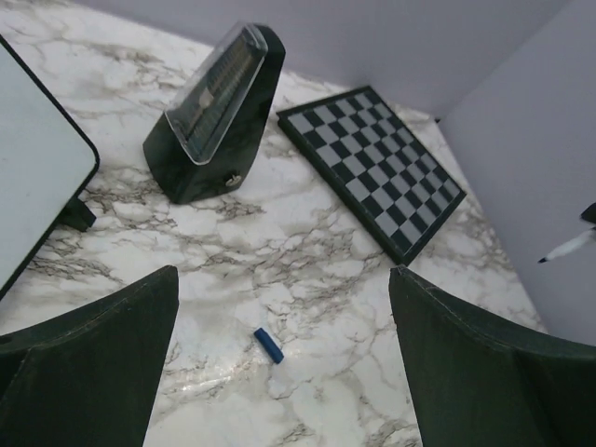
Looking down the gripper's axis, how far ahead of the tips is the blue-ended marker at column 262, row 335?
The forward distance from the fingertips along the gripper's pointing direction to the blue-ended marker at column 262, row 335 is 82 millimetres.
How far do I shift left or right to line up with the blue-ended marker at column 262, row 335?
Measured sideways from the fingers, the position of the blue-ended marker at column 262, row 335 is 35 millimetres left.
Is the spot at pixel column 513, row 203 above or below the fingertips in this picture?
The spot at pixel column 513, row 203 appears above the fingertips in the picture.
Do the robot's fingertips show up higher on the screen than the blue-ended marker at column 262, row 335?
Yes.
